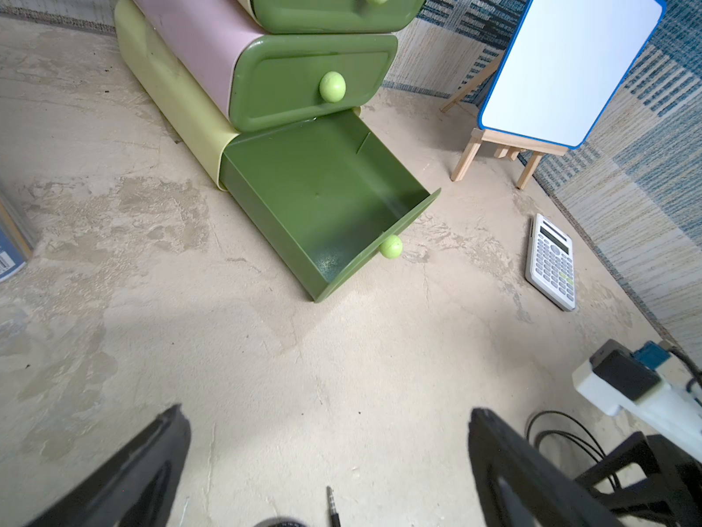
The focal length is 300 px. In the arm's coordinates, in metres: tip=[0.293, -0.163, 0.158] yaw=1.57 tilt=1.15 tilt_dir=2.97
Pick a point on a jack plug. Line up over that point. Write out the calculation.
Jack plug: at (332, 506)
Spot straight below the gripper: (255, 461)
Error right in the picture: about 0.056 m
Error up in the picture: about -0.023 m
Picture right, in the arm's axes = (cos(yaw), sin(yaw)) = (cos(1.57), sin(1.57)) = (0.001, 1.000)
Picture up, in the arm's axes = (-sin(yaw), cos(yaw)) = (-1.000, 0.001)
Move = error right * picture right + error up * picture up = 0.056 * (0.001, 1.000) + (-0.023) * (-1.000, 0.001) = (0.023, 0.056) m
Target = tip + move = (0.293, -0.163) + (0.023, 0.056) = (0.316, -0.107) m
Distance to move = sqrt(0.023^2 + 0.056^2) = 0.061 m
Already lined up (within 0.02 m)? 0.061 >= 0.02, so no
